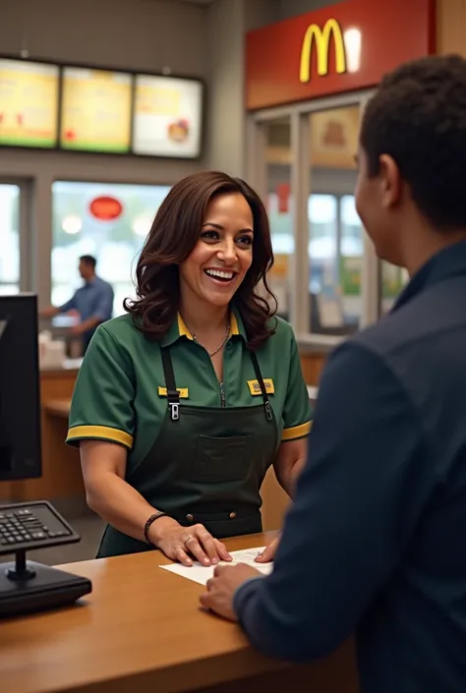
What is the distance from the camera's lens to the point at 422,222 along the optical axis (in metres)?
1.25

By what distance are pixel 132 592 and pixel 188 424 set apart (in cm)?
55

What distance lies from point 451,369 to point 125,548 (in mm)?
1300

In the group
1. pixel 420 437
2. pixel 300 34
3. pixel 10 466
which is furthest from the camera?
pixel 300 34

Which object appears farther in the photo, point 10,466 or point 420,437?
point 10,466

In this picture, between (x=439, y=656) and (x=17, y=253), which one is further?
(x=17, y=253)

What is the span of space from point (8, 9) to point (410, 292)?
24.1 ft

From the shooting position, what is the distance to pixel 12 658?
1.45m

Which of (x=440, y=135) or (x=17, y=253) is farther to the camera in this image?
(x=17, y=253)

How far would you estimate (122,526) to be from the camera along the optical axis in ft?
7.16

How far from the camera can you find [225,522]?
2285mm

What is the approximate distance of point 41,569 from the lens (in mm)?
1800

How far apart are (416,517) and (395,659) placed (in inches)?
7.3

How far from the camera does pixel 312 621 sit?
4.03ft

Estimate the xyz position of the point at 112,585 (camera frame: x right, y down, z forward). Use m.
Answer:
(-0.22, 0.43, 1.82)

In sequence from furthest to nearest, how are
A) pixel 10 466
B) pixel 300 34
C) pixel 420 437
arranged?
pixel 300 34, pixel 10 466, pixel 420 437

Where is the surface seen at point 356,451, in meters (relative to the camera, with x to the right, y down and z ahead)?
(0.14, 0.12, 1.17)

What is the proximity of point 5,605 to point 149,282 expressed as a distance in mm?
1002

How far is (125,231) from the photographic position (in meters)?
8.71

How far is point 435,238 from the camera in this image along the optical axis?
49.2 inches

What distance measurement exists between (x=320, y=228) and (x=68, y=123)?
7.11 feet

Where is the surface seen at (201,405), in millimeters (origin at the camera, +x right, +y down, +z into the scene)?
(-72, 132, 2281)

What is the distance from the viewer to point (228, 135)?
8391mm
